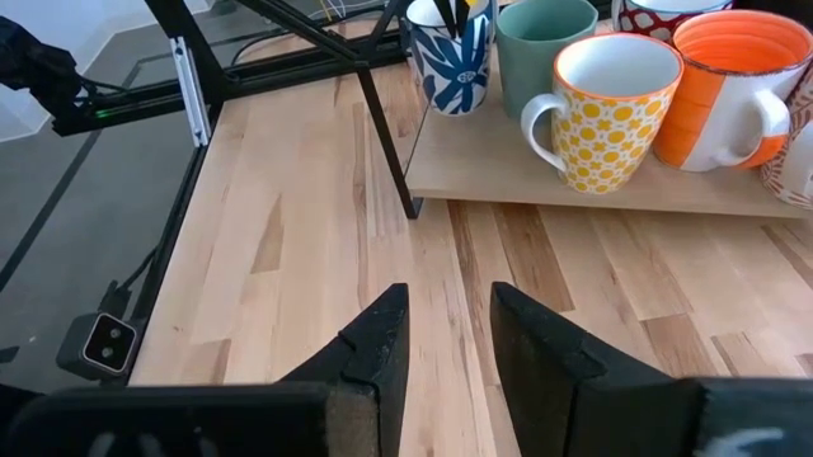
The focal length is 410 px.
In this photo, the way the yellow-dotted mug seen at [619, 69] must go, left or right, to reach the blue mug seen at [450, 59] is left.
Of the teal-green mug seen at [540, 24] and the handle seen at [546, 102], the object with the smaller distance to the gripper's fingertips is the handle.
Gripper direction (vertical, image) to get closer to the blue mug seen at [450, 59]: up.
